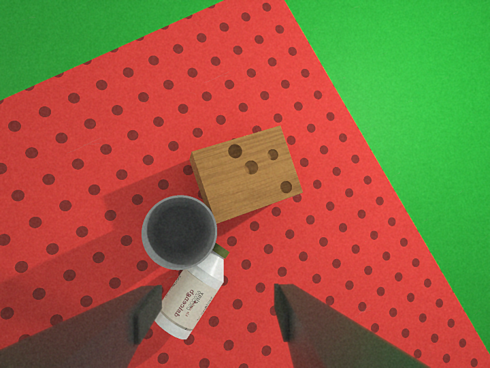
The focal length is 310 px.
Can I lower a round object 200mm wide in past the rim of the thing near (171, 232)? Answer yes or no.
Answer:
no
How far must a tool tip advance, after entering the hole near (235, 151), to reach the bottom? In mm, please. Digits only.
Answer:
14
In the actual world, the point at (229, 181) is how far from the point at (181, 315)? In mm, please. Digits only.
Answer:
215
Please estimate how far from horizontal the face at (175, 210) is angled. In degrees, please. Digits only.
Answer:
1
